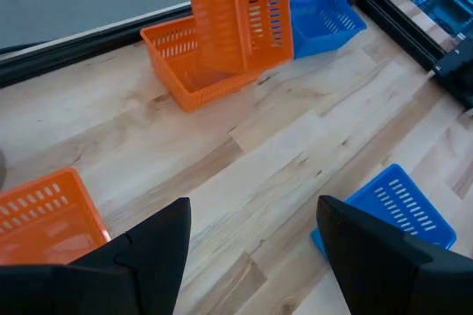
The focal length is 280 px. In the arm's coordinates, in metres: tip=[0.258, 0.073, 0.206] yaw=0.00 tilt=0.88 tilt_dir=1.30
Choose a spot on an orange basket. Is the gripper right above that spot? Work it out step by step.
Orange basket: at (33, 226)
Spot straight below the gripper: (174, 272)
Offset right in the picture ≈ -0.141 m
Offset up in the picture ≈ 0.038 m
Picture right, in the arm's axes = (cos(yaw), sin(yaw)) = (cos(0.00), sin(0.00)) = (1.000, 0.000)
Picture up, in the arm's axes = (-sin(yaw), cos(yaw)) = (0.000, 1.000)
Move = offset right × picture right + offset up × picture up = -0.141 × (1.000, 0.000) + 0.038 × (0.000, 1.000) = (-0.141, 0.038) m
Target = tip + move = (0.258, 0.073) + (-0.141, 0.038) = (0.117, 0.111) m
Distance to move = √((-0.141)² + 0.038²) = 0.146 m
Lined up (within 0.02 m)? 0.146 ≥ 0.02, so no
